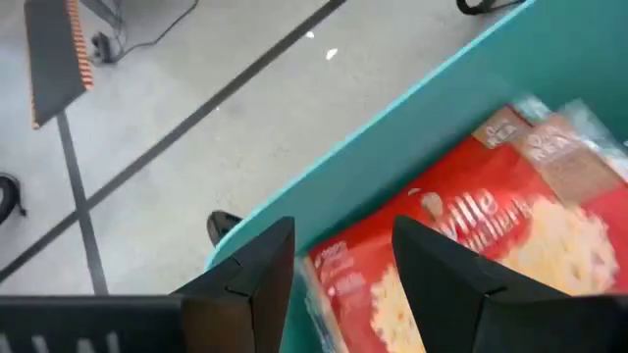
1.3 metres — is the spot at pixel 78,37 closer than that to the camera?
A. Yes B. No
B

how far is it the spot at pixel 63,110 to the spot at pixel 234,26
A. 1.21 metres B. 0.26 metres C. 0.56 metres D. 0.12 metres
A

what depth is the spot at pixel 496,193 at
A. 0.16 metres B. 0.27 metres
A

How far is the spot at pixel 63,110 from me, looking through this camera?
A. 1.92 metres B. 2.88 metres C. 1.28 metres
A

How far does the spot at pixel 45,109 lie from the point of view of this shot?
A. 0.94 metres B. 2.00 metres C. 4.24 metres D. 9.01 metres
B

Please identify which of the spot at pixel 302,323 and the spot at pixel 234,26 is nearest the camera.
A. the spot at pixel 302,323 B. the spot at pixel 234,26
A

What depth does the camera see the spot at pixel 491,107 at?
A. 0.19 metres B. 0.10 metres C. 0.05 metres
A

In three-dimensional space, how far apart are the spot at pixel 45,109 and the spot at pixel 302,323?
A. 2.55 metres B. 4.76 metres C. 8.92 metres D. 1.36 metres
A

